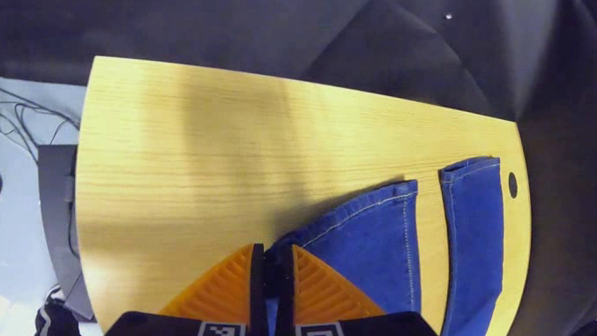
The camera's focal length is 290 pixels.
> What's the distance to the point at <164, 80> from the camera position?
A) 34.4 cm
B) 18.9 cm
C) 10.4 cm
B
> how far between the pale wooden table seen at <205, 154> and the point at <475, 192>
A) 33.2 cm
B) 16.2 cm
A
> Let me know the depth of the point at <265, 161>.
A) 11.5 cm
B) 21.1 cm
B
